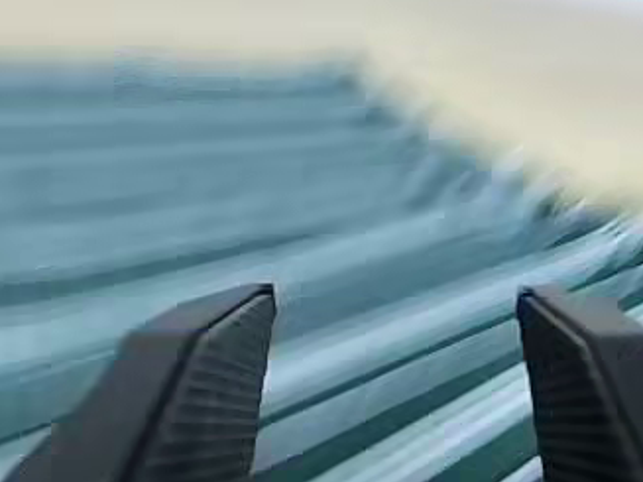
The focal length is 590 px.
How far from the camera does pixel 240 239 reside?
22.2cm

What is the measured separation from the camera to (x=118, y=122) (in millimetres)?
274

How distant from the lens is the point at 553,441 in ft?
0.254

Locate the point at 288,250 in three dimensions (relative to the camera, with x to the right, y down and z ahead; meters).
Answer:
(-0.012, 0.004, 0.220)

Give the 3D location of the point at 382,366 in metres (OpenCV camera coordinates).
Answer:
(0.019, 0.039, 0.181)

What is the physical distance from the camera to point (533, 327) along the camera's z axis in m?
0.086

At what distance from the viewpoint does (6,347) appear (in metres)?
0.169

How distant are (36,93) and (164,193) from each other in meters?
0.093

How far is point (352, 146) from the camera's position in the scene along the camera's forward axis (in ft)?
0.998

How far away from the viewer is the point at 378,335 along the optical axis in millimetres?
192

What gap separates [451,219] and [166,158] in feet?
0.412

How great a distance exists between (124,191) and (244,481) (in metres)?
0.166

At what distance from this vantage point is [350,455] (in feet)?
0.505

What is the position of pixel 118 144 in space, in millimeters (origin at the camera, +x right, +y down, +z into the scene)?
(-84, -40, 258)

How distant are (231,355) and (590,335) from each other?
1.82 inches

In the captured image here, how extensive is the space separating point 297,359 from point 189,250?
0.192 feet

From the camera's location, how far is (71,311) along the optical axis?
180 mm
